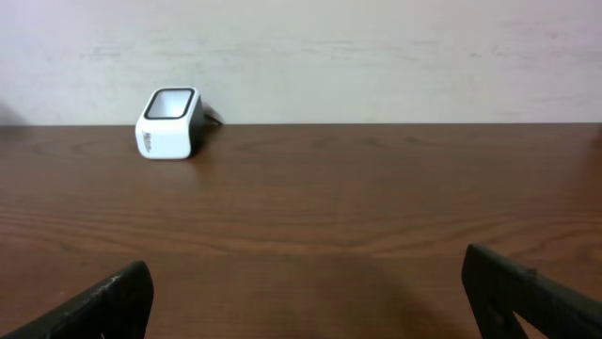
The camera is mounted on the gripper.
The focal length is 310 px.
Measured from the camera, is the spot at pixel (192, 47) farther than the spot at pixel (372, 224)? Return a boolean.
=> True
So how far away from us is the spot at pixel (238, 216) in this picture (millimetres)?
=> 376 mm.
Estimate the camera's range to the spot at pixel (398, 206). Report lengths in millimetres.
=> 383 mm.
The spot at pixel (348, 212) farther than the spot at pixel (569, 298) by (millimetres)?
=> 315 mm.
Tell me how far into the scene the spot at pixel (378, 38) sits, measured from the camera. Report lengths in millimetres.
=> 518 mm.
I want to know how far the spot at pixel (192, 47) is from the spot at pixel (348, 212). Report lengths in millimetres.
=> 406 mm.
